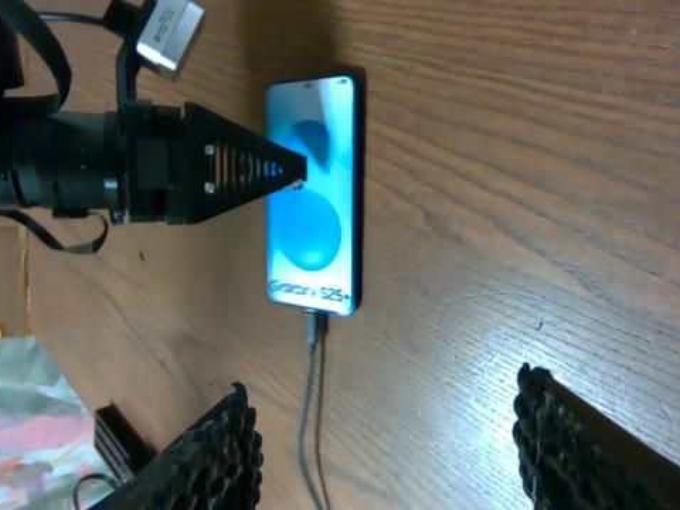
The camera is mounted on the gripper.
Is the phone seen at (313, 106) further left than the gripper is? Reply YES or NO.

YES.

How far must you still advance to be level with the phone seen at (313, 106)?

0.244 m.

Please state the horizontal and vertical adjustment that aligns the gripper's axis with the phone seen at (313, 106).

Left 0.040 m, up 0.033 m.

